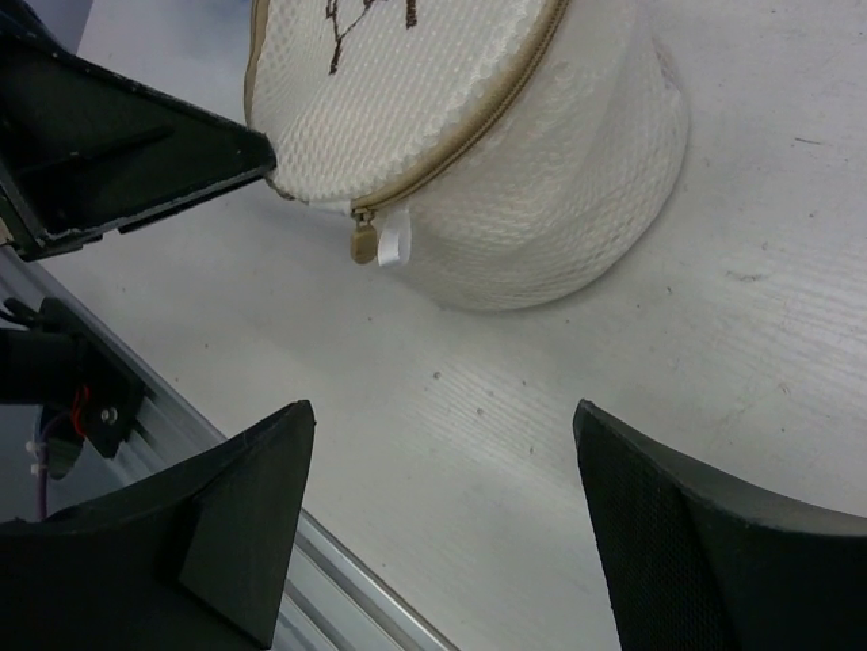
jaw tip to the bag seen at (504, 136) distance:
8.1 centimetres
jaw tip to the lid seen at (359, 84) distance:
10.7 centimetres
